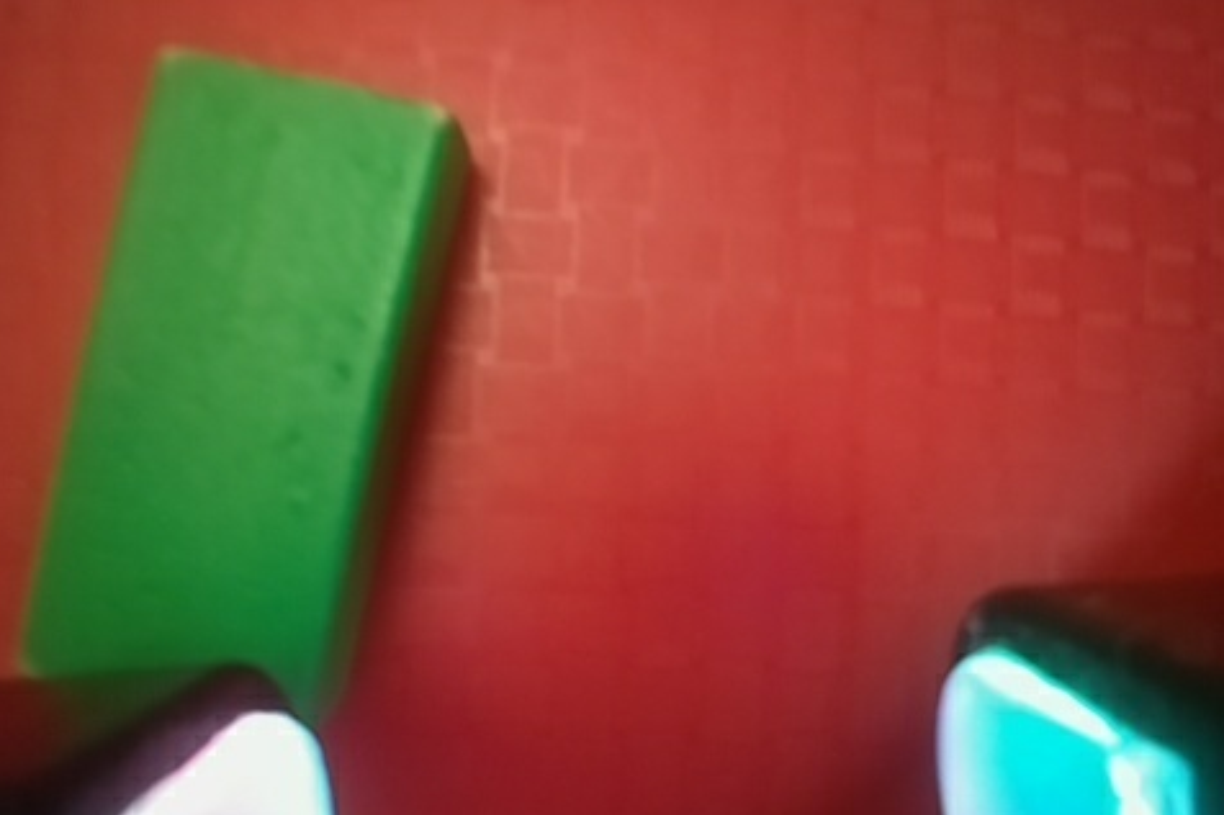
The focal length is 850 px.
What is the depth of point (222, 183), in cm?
7.5
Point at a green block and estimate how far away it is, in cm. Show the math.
Location: (253, 407)
Edge pixels: (83, 355), (397, 433)
Size in the image = sqrt((397 - 83)^2 + (433 - 355)^2) = 324 px
Physical size: about 2.9 cm
Distance from the camera = focal length * physical size / size in the image = 850 * 2.9 / 324 = 7.6 cm
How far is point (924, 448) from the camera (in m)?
0.094
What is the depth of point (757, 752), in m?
0.092
